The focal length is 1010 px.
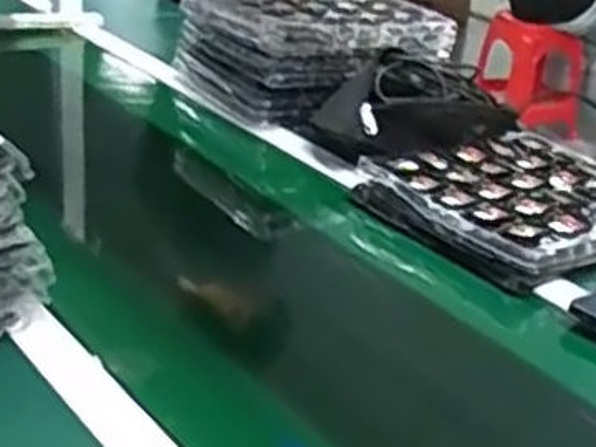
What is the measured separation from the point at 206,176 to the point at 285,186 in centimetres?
15.4

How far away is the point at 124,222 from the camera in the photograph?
6.888 ft

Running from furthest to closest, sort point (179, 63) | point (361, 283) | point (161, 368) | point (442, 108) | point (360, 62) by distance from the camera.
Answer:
point (361, 283) → point (179, 63) → point (360, 62) → point (442, 108) → point (161, 368)

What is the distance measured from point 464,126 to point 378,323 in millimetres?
1353

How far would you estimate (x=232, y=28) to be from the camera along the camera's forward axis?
4.304 ft

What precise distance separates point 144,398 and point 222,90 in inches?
26.22

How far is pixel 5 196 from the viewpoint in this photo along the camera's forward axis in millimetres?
745

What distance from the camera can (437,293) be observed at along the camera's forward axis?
40.34 inches

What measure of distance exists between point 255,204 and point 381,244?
316 mm

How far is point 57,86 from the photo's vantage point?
1.686 meters

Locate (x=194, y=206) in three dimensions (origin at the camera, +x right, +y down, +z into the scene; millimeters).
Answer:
(-207, -35, 2044)

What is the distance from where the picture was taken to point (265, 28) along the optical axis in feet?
4.123

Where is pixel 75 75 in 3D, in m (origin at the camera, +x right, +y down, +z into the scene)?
(-0.365, -0.242, 1.687)

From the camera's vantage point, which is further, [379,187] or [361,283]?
[361,283]

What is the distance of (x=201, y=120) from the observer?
1391 mm

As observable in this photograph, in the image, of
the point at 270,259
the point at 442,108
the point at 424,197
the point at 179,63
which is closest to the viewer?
the point at 424,197

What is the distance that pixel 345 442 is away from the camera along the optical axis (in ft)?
8.080

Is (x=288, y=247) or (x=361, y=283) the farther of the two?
(x=361, y=283)

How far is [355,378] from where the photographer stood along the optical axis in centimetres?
254.1

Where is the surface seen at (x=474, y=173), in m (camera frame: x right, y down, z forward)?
(0.193, -0.055, 1.101)

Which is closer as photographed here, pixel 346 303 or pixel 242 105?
pixel 242 105

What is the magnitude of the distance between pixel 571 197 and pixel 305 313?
5.003 ft

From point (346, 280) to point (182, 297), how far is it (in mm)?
574
